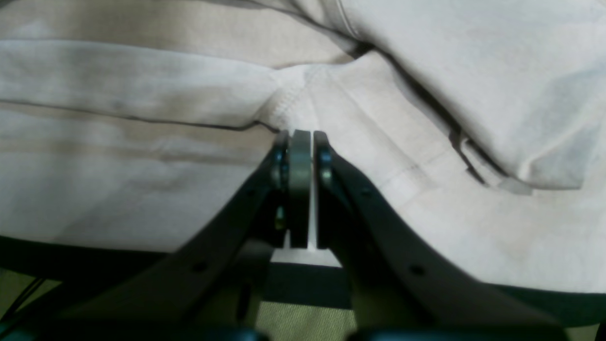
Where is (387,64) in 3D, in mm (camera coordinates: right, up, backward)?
(42, 52, -133)

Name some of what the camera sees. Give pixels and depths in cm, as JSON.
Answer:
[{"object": "T-shirt", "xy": [139, 182], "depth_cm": 15.3}]

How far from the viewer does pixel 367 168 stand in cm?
14.6

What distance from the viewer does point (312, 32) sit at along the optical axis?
0.478ft

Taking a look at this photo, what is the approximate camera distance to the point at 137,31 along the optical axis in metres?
0.144

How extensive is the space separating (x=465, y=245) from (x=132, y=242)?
0.645ft

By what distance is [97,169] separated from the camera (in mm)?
152

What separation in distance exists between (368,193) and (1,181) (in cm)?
20.0

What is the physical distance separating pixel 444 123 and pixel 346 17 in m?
0.075

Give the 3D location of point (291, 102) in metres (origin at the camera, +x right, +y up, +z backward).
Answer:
(-0.005, 0.034, -0.135)

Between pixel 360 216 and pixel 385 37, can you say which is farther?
pixel 385 37

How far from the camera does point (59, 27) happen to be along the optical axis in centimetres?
14.3

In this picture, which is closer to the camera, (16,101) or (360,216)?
(360,216)

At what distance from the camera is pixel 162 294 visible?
0.165 ft

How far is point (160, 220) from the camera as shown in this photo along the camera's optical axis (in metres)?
0.156

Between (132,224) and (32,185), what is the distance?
5.8cm

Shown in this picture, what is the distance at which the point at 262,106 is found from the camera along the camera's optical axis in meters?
0.138

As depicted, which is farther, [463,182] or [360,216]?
[463,182]
